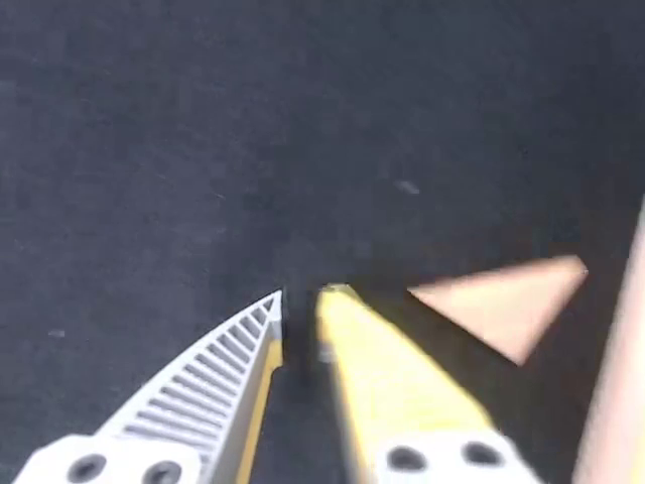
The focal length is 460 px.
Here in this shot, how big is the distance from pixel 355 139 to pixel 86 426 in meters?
0.12

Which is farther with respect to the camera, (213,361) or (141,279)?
(141,279)

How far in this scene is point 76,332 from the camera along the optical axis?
13.4cm

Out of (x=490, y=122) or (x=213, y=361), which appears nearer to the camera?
(x=213, y=361)

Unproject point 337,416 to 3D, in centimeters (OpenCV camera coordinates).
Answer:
(0.7, 5.1, 13.0)

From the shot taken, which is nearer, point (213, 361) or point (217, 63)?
point (213, 361)

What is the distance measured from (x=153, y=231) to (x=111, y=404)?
5.2cm

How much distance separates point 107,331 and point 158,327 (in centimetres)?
1.5

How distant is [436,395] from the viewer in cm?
8.9

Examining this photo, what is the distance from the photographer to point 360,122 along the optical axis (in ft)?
0.45

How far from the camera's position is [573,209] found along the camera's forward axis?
13.6 centimetres

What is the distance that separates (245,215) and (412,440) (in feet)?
0.26

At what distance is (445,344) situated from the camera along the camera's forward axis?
0.443 feet

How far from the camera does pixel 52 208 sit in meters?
0.14

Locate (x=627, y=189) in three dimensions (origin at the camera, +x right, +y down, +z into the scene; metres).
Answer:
(0.094, -0.014, 0.136)

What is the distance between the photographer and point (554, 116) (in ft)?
0.45

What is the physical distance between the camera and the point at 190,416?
0.08 m

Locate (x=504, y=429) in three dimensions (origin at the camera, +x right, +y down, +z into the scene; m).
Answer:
(0.057, 0.057, 0.135)

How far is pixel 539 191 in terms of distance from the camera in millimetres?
136

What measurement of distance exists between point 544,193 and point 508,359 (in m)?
0.05

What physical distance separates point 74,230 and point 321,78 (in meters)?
0.09
